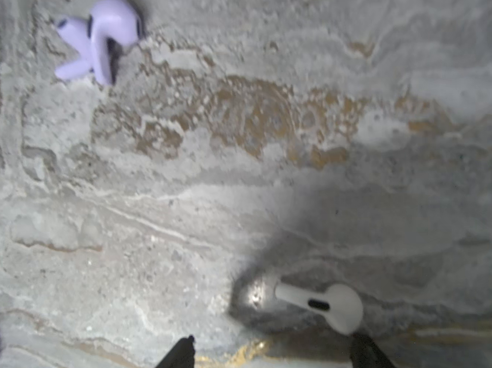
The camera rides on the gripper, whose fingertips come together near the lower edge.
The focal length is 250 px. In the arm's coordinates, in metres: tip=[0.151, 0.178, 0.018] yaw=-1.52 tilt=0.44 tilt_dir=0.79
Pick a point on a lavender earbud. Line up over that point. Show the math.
Lavender earbud: at (115, 22)
Where the gripper would land: (279, 333)
Error right in the image ~ -0.063 m
Error up in the image ~ 0.117 m
Image right, in the arm's axes = (cos(yaw), sin(yaw)) = (cos(-1.52), sin(-1.52)) = (0.051, -0.999)
Image up, in the arm's axes = (-sin(yaw), cos(yaw)) = (0.999, 0.051)
Move = error right * image right + error up * image up = -0.063 * (0.051, -0.999) + 0.117 * (0.999, 0.051) = (0.114, 0.069) m
New position = tip + move = (0.151, 0.178) + (0.114, 0.069) = (0.265, 0.247) m
Length of the move = sqrt(0.114**2 + 0.069**2) = 0.133 m
Lined up to begin with (within 0.02 m)? 0.133 >= 0.02, so no
